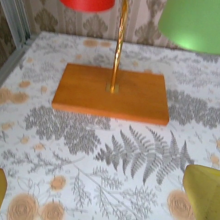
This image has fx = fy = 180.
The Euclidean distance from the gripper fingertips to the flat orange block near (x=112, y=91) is 26.6 cm.
